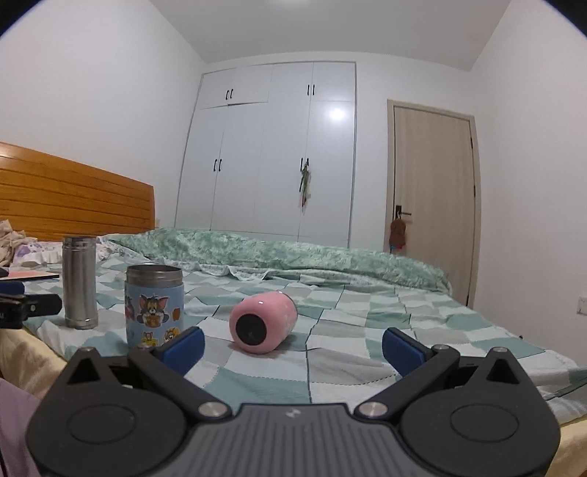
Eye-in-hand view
**Range to pixel <182, 345> (centimetres)? Use a full sentence.**
From the lens, pixel <182, 345> is about 11 centimetres away.

**camera to pixel <235, 217> distance pls
Answer in centimetres. Use a full sentence.**
From the look of it, pixel <235, 217> is 248 centimetres from the camera.

**I wonder if pixel <375, 206> is further away from the camera than pixel <354, 317>. Reply YES or NO.**
YES.

